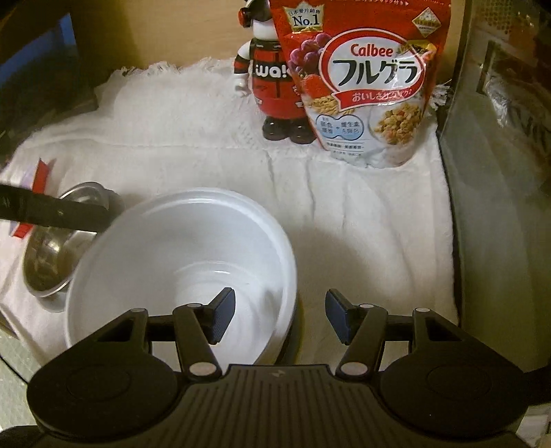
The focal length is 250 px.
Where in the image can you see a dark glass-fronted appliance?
(499,190)

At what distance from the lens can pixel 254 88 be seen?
0.315m

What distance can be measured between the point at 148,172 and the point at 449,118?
46.3cm

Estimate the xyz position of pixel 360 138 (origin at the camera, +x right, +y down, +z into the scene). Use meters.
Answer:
(0.102, -0.115, 0.290)

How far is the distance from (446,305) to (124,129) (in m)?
0.587

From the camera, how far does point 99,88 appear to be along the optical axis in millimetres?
426

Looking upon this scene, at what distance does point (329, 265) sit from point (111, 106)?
546 mm

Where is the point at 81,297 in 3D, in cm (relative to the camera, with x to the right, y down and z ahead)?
(-12.0, 4.1, 12.1)

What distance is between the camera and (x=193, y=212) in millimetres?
150

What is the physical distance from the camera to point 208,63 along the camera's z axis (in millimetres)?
403

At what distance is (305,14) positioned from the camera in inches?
8.00

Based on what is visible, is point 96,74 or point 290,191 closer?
point 290,191

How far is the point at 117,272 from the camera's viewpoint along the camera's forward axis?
137 millimetres

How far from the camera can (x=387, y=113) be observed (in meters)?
0.266

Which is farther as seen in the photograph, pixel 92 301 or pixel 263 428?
pixel 92 301

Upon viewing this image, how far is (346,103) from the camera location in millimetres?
265

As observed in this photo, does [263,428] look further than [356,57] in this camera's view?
No

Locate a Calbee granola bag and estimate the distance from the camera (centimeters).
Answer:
(365, 86), 25.3 centimeters

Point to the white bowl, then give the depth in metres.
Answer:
(183, 262), 0.162 metres

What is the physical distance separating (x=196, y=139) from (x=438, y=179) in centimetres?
37.0
